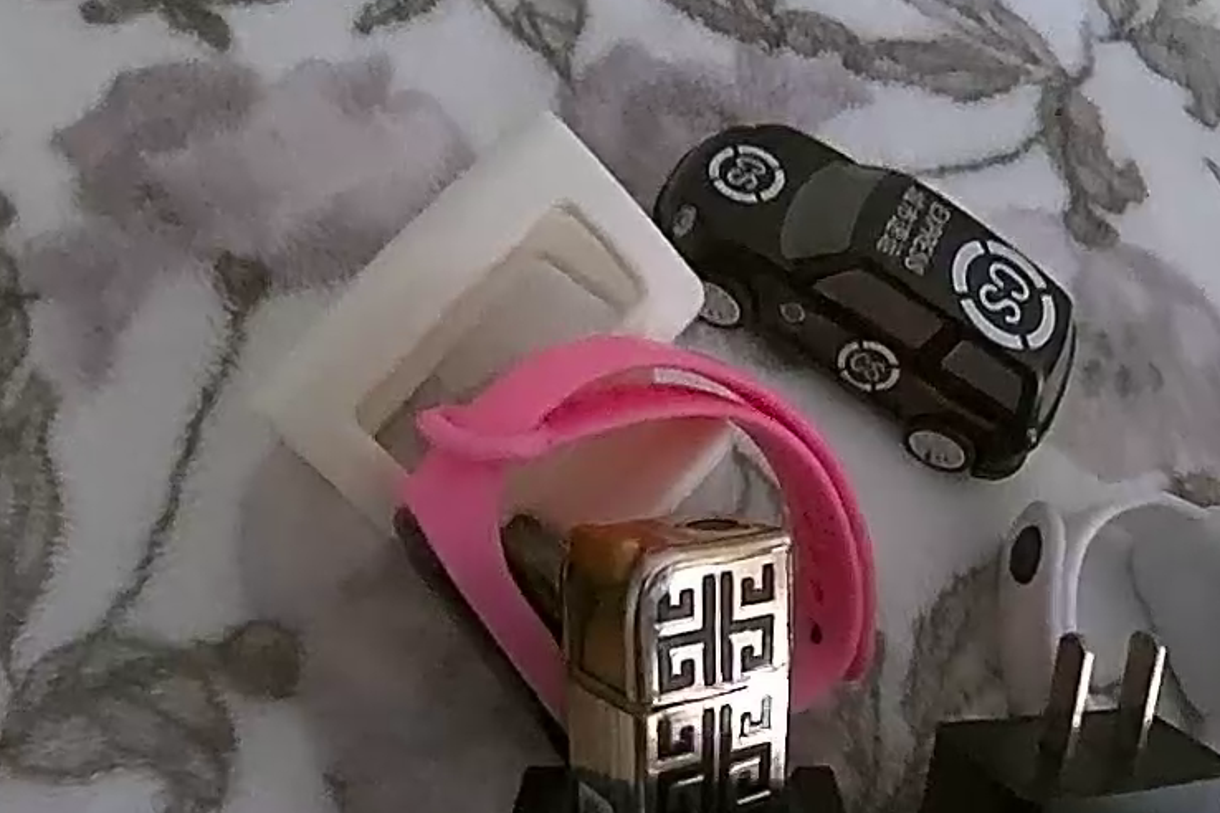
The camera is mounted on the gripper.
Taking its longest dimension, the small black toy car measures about 0.07 m.
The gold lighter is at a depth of 0.10 m.
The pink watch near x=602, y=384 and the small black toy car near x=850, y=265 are 0.05 m apart.
